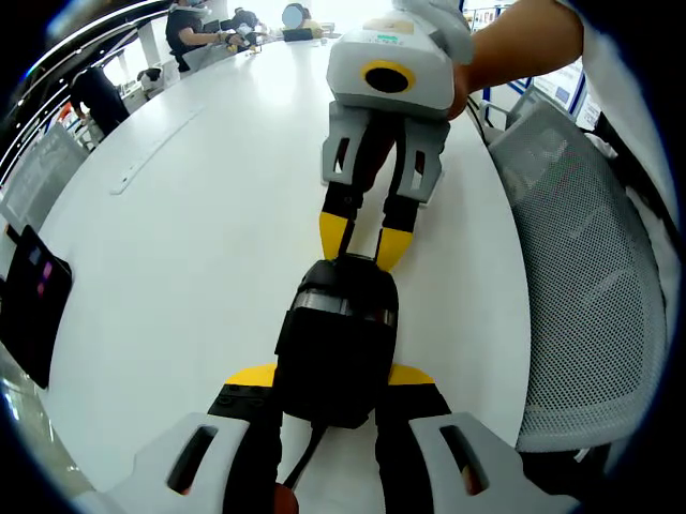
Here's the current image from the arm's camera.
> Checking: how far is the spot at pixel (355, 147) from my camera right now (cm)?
~14.8 centimetres
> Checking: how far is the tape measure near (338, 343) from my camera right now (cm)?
~7.3 centimetres
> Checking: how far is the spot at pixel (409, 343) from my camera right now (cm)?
~16.1 centimetres
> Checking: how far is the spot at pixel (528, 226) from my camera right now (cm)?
~22.9 centimetres
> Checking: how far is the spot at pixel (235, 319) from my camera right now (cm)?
~16.5 centimetres
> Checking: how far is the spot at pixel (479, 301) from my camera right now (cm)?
~17.7 centimetres
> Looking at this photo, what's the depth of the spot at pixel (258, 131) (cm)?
~29.8 centimetres
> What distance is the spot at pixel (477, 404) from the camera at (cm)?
~13.5 centimetres
